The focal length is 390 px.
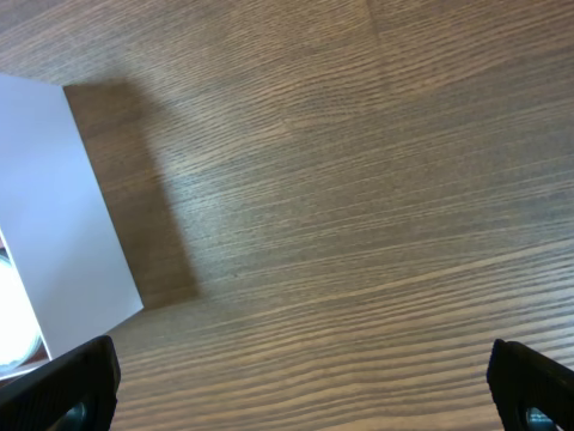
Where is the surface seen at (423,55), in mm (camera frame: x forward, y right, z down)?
(249, 90, -105)

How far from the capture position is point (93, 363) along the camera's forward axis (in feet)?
0.28

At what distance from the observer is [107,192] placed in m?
0.32

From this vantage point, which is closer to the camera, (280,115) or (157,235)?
(280,115)

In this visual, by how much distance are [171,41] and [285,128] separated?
107 millimetres

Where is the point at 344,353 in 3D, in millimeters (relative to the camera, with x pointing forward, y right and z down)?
(292, 44, 105)

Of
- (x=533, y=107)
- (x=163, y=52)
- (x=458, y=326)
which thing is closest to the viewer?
(x=533, y=107)

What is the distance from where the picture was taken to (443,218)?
0.855 feet

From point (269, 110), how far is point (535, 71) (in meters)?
0.18

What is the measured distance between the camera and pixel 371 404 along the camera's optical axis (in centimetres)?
29.3

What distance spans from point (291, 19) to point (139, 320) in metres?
0.26

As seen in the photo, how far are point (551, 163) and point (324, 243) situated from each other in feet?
0.53

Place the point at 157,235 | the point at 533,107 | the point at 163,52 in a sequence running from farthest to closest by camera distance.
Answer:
1. the point at 157,235
2. the point at 163,52
3. the point at 533,107

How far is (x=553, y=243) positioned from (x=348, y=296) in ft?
0.47

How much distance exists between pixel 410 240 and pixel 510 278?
0.236 ft

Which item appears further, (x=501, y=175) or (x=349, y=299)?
(x=349, y=299)

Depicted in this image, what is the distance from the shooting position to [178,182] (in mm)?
304

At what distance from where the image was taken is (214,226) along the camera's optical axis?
11.91 inches

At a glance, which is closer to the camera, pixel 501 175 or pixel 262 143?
pixel 501 175

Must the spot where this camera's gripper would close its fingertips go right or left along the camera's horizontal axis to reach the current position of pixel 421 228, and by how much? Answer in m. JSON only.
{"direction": "right", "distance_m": 0.088}

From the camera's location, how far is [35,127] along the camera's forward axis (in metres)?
0.28

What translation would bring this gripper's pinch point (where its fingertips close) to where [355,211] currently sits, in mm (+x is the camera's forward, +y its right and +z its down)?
(180, 43, -38)

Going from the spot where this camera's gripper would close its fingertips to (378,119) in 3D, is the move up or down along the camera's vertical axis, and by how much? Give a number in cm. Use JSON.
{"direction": "up", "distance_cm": 10.0}

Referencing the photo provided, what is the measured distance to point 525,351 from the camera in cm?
8.0

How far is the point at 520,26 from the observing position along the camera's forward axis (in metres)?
0.23

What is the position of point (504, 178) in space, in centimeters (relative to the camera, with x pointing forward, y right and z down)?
(24.7, 14.4, -2.4)

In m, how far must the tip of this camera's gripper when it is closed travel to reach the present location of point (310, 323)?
0.21
